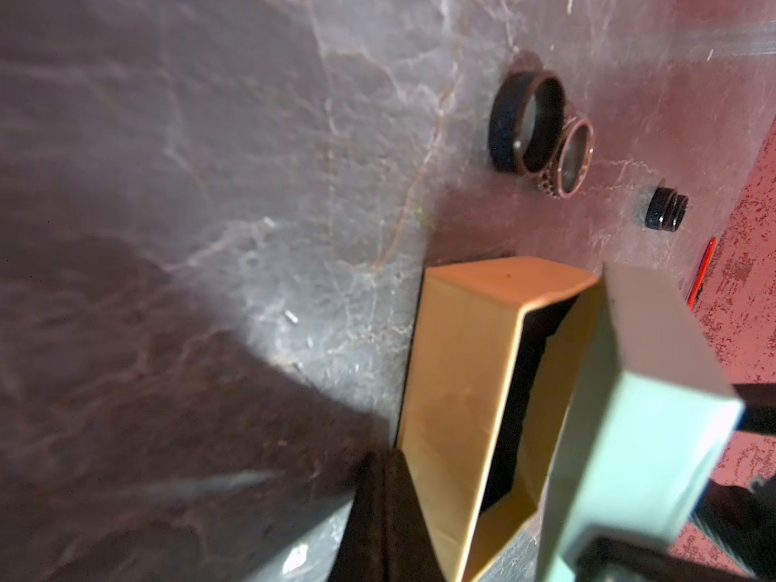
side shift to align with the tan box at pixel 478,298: right by 1.9 cm
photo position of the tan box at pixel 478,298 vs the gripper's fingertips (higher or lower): higher
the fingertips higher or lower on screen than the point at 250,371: lower
